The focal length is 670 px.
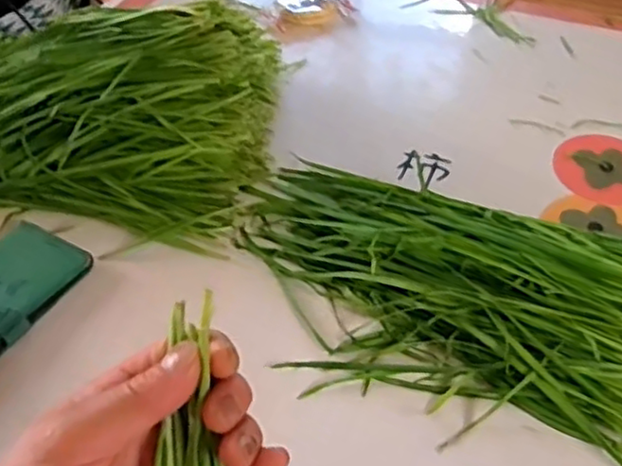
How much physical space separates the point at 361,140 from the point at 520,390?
300mm

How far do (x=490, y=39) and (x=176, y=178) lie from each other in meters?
0.419

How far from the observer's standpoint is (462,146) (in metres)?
0.637

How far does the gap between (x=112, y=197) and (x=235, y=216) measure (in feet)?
0.341

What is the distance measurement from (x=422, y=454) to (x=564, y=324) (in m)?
0.137

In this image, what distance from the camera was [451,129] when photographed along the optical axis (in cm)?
65.4

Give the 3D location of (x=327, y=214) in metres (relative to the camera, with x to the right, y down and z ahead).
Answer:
(0.014, -0.015, 0.556)

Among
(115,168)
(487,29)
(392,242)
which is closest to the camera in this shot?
(392,242)

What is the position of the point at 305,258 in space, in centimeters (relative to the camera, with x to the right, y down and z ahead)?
(-0.4, 2.0, 52.9)

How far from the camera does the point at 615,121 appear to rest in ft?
2.176

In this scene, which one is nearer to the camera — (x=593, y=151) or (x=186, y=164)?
(x=186, y=164)

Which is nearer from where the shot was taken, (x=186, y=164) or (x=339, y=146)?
(x=186, y=164)

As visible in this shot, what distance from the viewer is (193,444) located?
0.869 feet

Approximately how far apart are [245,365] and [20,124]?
283 millimetres

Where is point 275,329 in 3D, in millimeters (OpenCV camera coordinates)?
(-25, 72, 493)

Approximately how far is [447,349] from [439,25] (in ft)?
1.531

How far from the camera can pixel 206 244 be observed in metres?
0.553

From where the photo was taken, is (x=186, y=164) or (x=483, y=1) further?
(x=483, y=1)

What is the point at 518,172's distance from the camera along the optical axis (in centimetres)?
60.7

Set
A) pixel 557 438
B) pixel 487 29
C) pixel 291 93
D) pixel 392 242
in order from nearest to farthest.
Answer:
pixel 557 438 < pixel 392 242 < pixel 291 93 < pixel 487 29

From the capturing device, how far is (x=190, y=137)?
0.550 metres

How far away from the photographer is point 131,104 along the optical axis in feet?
1.845

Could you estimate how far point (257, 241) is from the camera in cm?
55.2
